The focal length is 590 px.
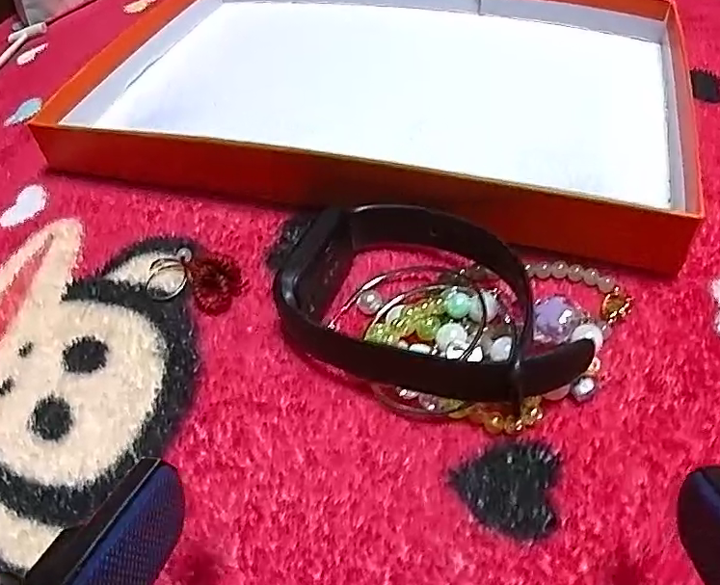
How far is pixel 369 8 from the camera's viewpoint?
1.140 ft

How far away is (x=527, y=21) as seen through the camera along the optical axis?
318mm

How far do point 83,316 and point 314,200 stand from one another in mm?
101

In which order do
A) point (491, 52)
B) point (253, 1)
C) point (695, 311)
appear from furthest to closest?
point (253, 1) > point (491, 52) > point (695, 311)

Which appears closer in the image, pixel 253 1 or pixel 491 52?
pixel 491 52

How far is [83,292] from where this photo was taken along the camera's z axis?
0.22m

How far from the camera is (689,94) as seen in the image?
0.21m

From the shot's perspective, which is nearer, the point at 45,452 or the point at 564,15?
the point at 45,452

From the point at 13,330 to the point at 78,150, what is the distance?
0.308ft

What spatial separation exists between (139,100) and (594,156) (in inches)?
9.59

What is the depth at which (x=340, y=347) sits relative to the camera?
0.555ft

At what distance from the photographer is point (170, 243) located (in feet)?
0.76

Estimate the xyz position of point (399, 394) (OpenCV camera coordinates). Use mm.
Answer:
(12, 31, 177)

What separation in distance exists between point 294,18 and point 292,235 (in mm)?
196

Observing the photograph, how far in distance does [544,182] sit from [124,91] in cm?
24.5

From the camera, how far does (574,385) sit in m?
0.17

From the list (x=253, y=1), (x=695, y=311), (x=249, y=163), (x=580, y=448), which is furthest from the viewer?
(x=253, y=1)

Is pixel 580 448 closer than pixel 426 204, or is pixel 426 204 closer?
pixel 580 448

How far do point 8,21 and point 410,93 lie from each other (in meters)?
0.50

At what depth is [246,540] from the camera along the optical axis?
0.491ft

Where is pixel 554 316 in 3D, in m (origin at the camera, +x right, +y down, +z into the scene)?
(0.059, 0.007, 0.174)

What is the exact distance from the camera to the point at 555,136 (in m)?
0.25

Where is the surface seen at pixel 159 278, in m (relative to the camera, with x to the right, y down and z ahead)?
(-0.077, -0.005, 0.219)
